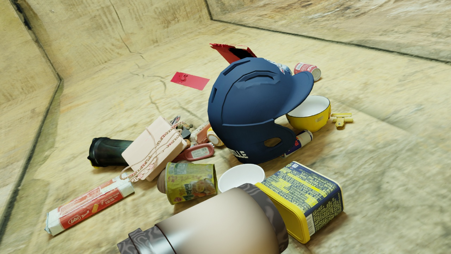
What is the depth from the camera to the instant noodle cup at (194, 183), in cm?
74.9
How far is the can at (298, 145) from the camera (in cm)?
79.4
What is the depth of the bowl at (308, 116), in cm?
85.0
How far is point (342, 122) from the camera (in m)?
0.803
